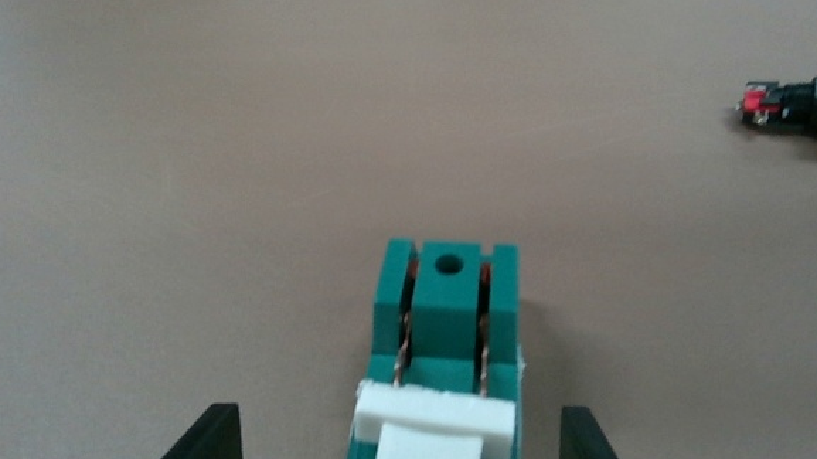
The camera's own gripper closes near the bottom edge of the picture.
The gripper tips — how far from the white lever near (x=433, y=428)?
Answer:
0.04 m
